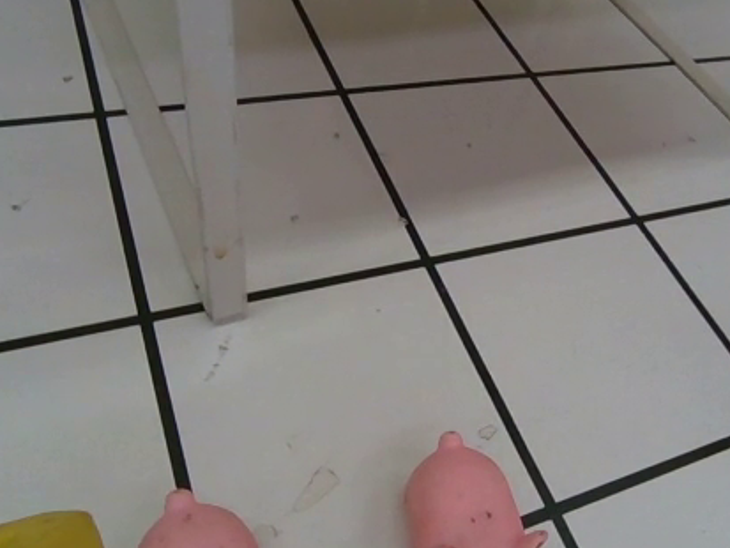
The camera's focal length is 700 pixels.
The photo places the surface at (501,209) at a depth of 28.4 centimeters.
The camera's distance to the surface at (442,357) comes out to 23.5 centimeters.
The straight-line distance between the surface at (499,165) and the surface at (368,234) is 7.4 centimeters.
